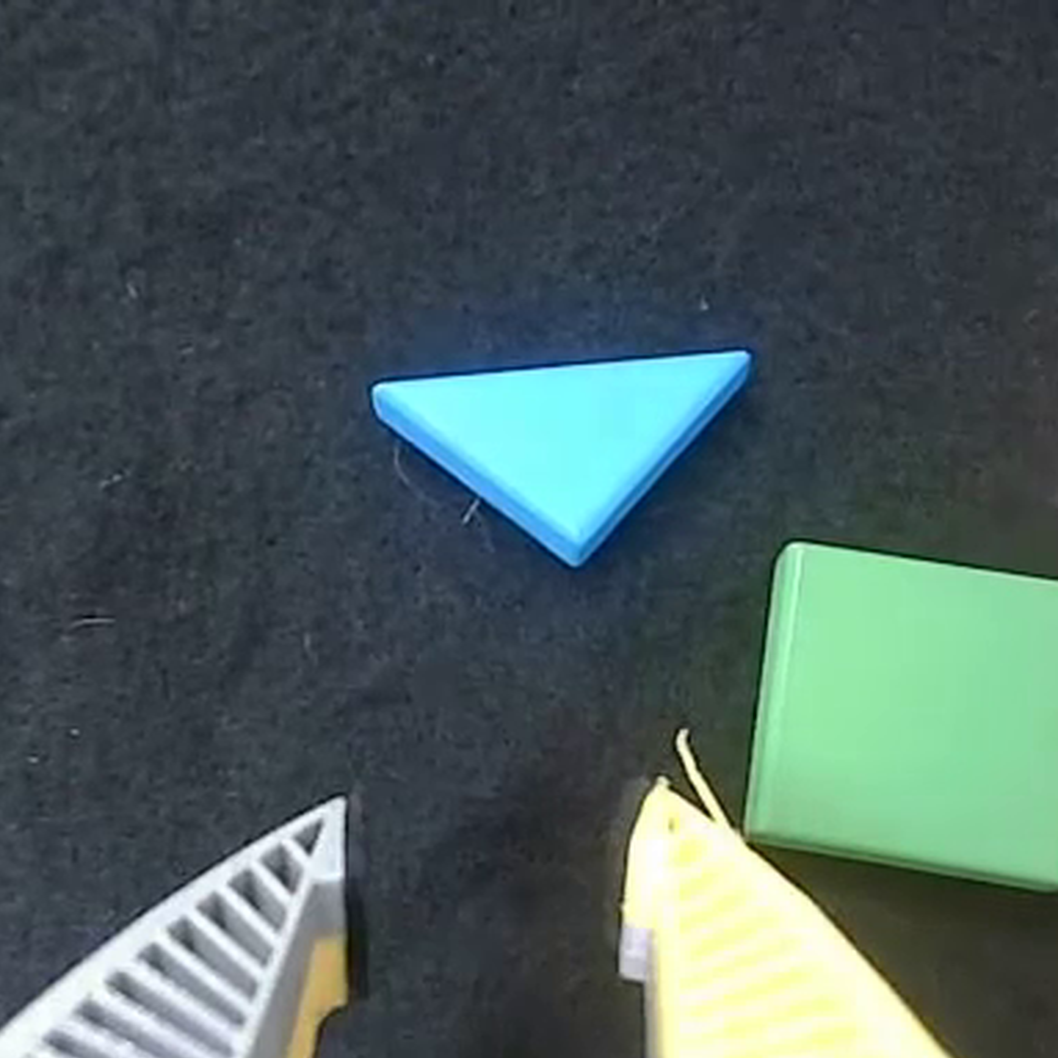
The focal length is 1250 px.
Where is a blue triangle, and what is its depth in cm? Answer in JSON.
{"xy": [570, 437], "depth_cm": 15.6}
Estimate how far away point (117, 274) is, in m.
0.176
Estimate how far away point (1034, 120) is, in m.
0.169
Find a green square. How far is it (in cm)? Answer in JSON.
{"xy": [926, 714], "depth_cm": 14.1}
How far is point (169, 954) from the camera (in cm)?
10.5
